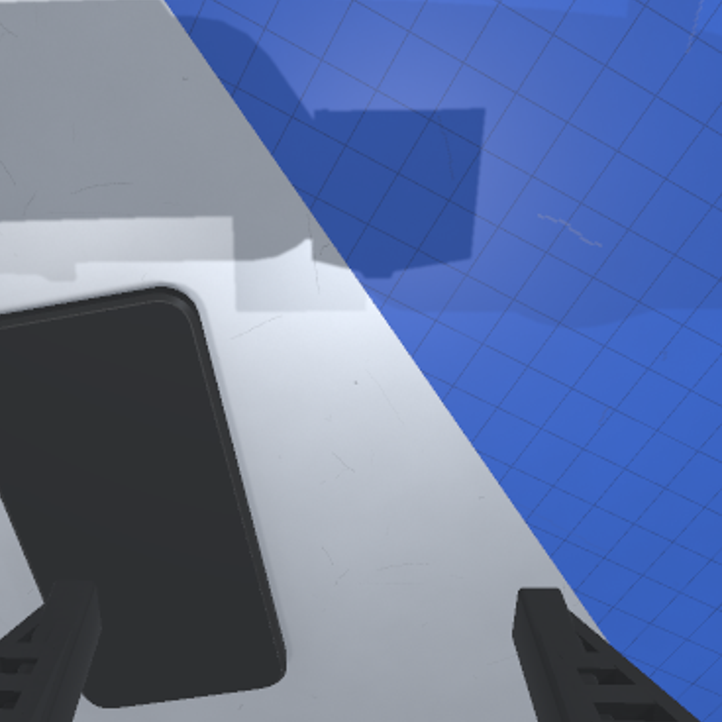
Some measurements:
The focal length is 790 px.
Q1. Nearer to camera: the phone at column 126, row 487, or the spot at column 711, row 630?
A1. The phone at column 126, row 487 is nearer.

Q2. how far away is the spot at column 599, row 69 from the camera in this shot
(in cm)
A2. Depth: 20.6cm.

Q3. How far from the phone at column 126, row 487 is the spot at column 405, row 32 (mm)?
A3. That's roughly 156mm.

